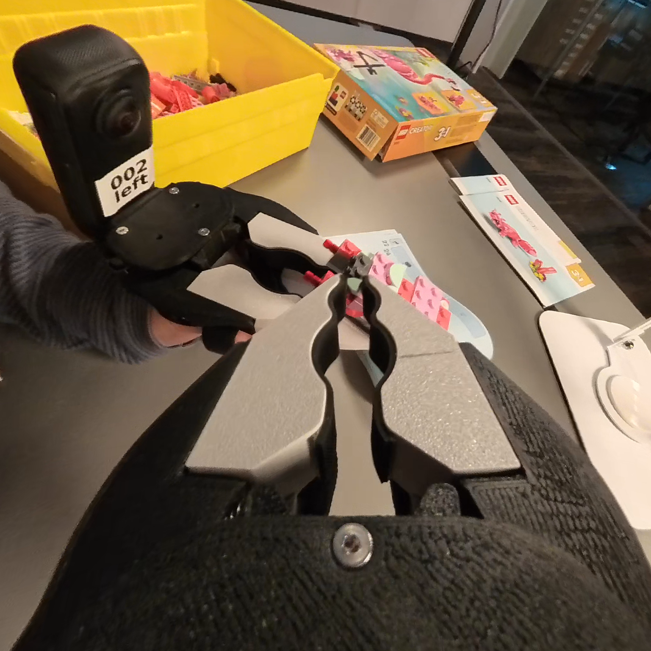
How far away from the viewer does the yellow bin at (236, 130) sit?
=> 32.1 cm
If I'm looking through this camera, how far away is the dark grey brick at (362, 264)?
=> 15.6 cm
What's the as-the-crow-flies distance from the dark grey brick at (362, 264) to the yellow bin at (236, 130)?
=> 24.9 cm
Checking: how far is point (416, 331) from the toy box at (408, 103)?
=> 48.2 cm
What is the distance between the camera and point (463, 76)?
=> 272.6 cm
